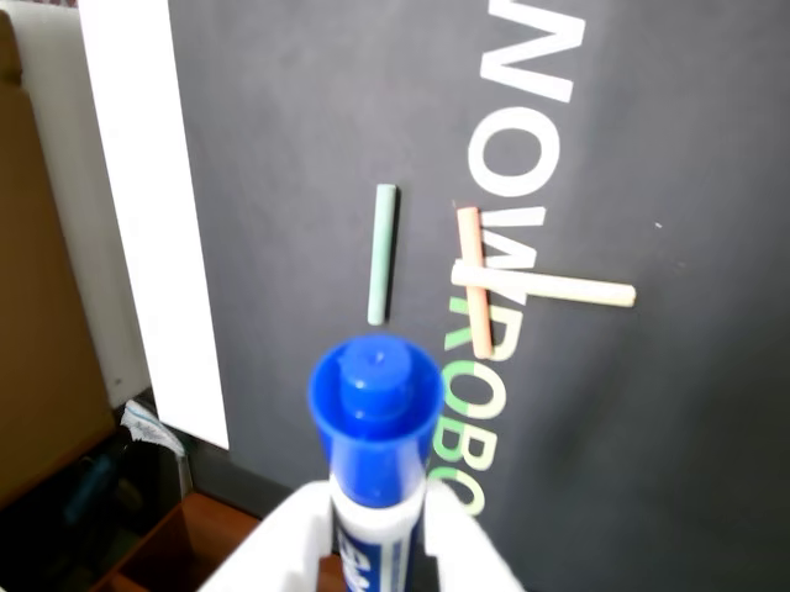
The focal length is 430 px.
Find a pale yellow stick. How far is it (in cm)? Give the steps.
Position in the image: (549, 286)
Endpoints: (452, 271), (635, 298)
Apparent size = √((635 − 452)² + (298 − 271)²) = 185 px
Real size ≈ 8.2 cm
Depth = focal length × real size / apparent size = 430 × 8.2 / 185 = 19.1 cm
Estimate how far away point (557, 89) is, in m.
0.18
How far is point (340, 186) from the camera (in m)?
0.23
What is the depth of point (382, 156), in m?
0.22
